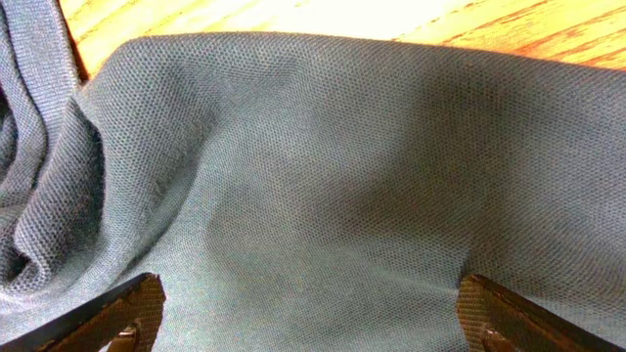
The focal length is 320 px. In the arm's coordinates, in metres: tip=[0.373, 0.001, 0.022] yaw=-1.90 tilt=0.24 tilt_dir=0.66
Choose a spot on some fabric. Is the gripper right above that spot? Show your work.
Fabric: at (313, 167)
Where the gripper would land: (321, 255)
Gap right in the image ≈ -0.003 m
Gap up in the image ≈ 0.032 m
Image right, in the arm's axes = (cos(yaw), sin(yaw)) = (cos(-1.90), sin(-1.90)) = (-0.323, -0.946)
Image up, in the arm's axes = (-sin(yaw), cos(yaw)) = (0.946, -0.323)
Move = gap right × image right + gap up × image up = -0.003 × (-0.323, -0.946) + 0.032 × (0.946, -0.323) = (0.031, -0.007) m
Target = tip + move = (0.373, 0.001) + (0.031, -0.007) = (0.404, -0.006) m
Distance to move = √(0.031² + (-0.007)²) = 0.032 m
Lined up (within 0.02 m)? 0.032 ≥ 0.02, so no
